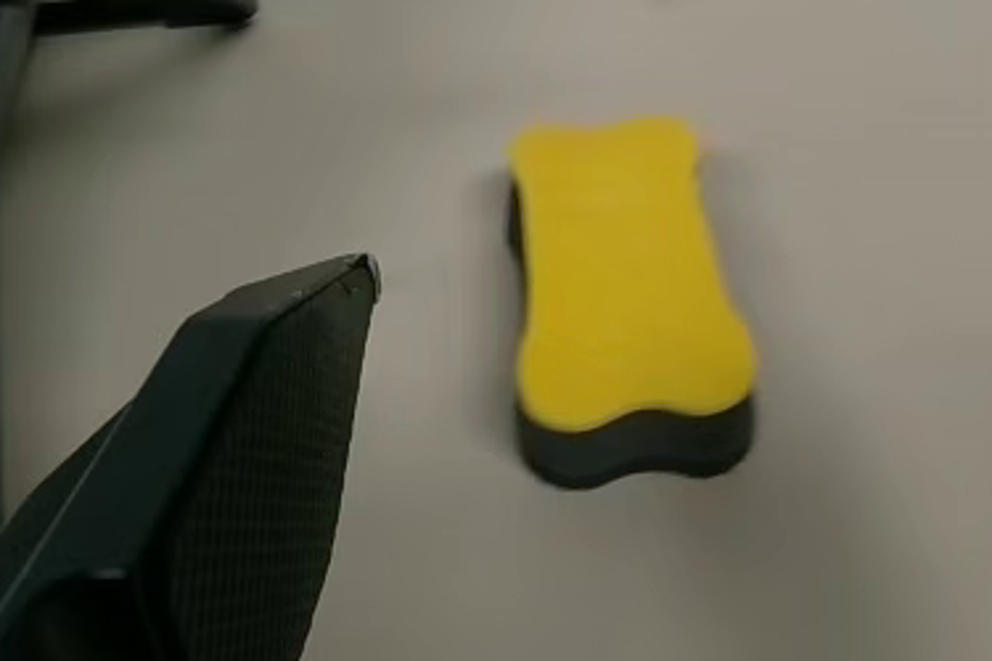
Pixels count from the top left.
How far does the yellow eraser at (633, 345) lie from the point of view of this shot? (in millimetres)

I'd estimate 171 mm.

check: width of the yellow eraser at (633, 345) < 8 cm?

yes

